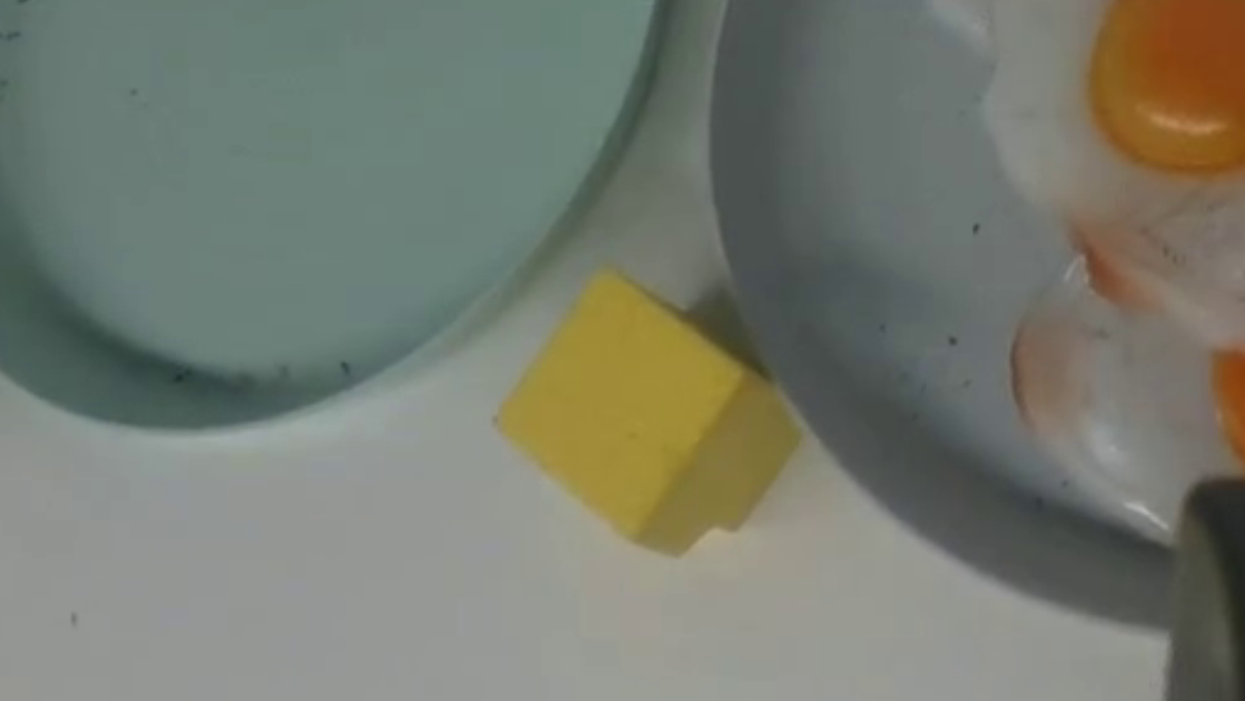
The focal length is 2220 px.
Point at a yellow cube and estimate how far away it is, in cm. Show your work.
Location: (640, 415)
Edges: (546, 347), (755, 502)
Span in the image = √((755 − 546)² + (502 − 347)²) = 260 px
Real span ≈ 4.6 cm
Distance = focal length × real span / span in the image = 2220 × 4.6 / 260 = 39.3 cm
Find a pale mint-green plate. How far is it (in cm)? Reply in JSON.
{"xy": [280, 11], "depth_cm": 47.4}
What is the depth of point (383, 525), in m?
0.426
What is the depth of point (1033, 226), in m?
0.387
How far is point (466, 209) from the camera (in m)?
0.438
